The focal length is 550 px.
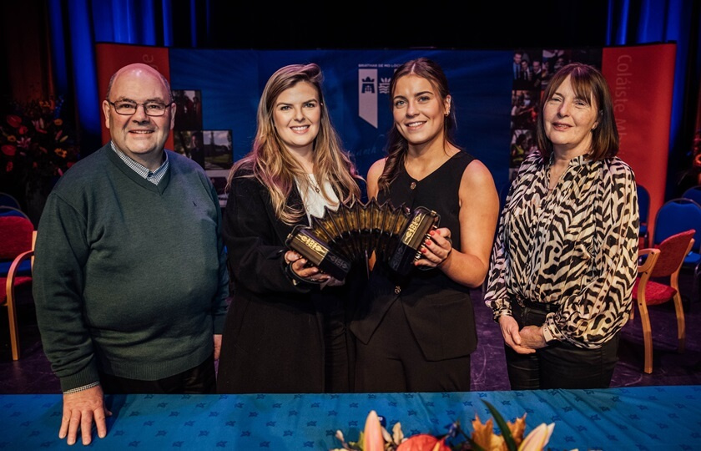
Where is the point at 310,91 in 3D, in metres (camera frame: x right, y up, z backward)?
(-0.16, 0.53, -2.16)

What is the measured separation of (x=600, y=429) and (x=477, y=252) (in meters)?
0.72

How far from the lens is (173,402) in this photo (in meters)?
1.78

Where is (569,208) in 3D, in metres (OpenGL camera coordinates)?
(0.83, 0.07, -2.09)

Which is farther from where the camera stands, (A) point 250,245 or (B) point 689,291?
(B) point 689,291

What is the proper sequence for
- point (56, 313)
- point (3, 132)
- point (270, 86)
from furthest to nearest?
point (3, 132) → point (270, 86) → point (56, 313)

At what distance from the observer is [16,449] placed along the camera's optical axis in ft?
5.01

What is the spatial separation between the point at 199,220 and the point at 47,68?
6.80 metres

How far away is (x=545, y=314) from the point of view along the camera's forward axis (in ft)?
7.09

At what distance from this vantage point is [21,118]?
6.09 metres

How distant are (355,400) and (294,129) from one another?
3.43 ft

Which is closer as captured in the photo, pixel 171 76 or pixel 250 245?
pixel 250 245

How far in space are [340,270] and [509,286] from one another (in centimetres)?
88

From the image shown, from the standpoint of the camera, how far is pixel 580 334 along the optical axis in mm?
2020

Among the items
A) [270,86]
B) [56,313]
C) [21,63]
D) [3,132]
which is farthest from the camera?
[21,63]

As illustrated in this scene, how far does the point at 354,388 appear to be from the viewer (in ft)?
7.21

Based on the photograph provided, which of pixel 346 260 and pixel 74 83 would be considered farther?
pixel 74 83

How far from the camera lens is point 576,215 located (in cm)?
208

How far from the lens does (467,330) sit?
82.7 inches

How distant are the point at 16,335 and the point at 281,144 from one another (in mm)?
3786

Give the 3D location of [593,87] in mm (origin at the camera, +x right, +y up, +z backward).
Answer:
(934, 530, -2111)

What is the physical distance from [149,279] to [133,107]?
0.64 m

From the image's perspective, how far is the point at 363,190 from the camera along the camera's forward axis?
8.06 feet
